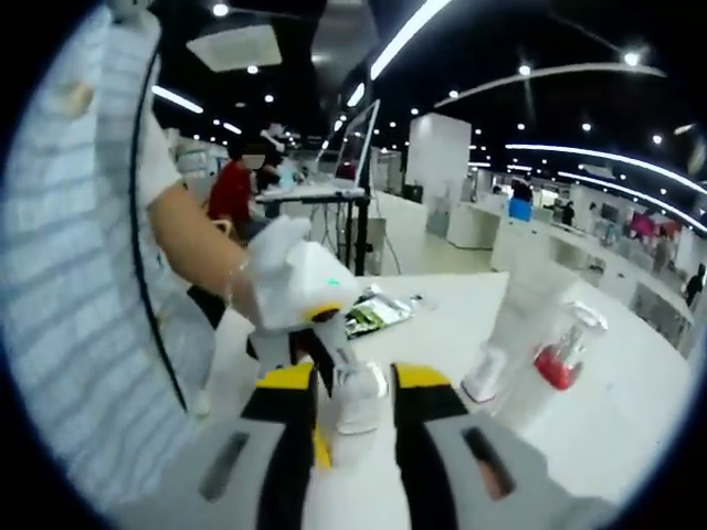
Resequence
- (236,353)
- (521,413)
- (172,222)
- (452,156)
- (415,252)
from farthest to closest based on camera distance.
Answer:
(452,156)
(415,252)
(236,353)
(172,222)
(521,413)

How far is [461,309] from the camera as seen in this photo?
1.384 feet

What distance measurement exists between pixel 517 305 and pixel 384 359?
7.80 inches

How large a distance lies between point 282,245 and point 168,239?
0.602 feet

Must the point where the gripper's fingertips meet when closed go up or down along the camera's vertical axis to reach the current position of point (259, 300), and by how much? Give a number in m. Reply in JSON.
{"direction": "up", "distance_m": 0.030}

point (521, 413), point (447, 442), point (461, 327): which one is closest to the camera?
point (447, 442)

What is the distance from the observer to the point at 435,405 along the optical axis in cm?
7.0

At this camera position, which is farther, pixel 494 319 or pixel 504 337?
pixel 494 319

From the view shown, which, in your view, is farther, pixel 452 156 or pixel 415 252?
pixel 452 156

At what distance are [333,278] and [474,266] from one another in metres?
3.057

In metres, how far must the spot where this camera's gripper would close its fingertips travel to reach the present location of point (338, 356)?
0.078

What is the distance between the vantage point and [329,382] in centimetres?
18.9

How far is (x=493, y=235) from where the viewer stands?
3.376m

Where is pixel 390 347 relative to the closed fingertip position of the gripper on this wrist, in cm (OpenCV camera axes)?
(4.0, 6.6, 19.0)

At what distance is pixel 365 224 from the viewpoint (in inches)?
31.53

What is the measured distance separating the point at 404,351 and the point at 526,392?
0.207 m

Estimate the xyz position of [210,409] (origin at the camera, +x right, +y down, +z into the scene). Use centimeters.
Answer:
(-15.8, 15.9, 17.9)

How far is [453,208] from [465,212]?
26.0cm

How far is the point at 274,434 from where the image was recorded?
0.053 m

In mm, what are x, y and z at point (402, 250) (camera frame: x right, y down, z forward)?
(446, -125, 2133)

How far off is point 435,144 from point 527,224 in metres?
2.652

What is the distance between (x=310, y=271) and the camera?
0.145m

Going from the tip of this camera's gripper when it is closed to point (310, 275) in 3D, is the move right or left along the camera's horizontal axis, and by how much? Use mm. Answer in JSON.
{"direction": "left", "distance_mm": 39}

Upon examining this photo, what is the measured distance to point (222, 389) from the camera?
209mm

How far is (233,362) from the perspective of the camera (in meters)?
0.252

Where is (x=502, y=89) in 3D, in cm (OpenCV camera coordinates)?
(228.3, -269.5, 226.5)

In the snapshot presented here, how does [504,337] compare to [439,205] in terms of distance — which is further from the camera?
[439,205]
